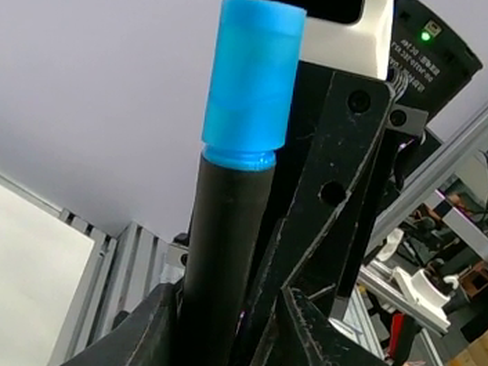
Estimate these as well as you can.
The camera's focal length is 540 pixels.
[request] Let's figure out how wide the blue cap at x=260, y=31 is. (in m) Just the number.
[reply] 0.018
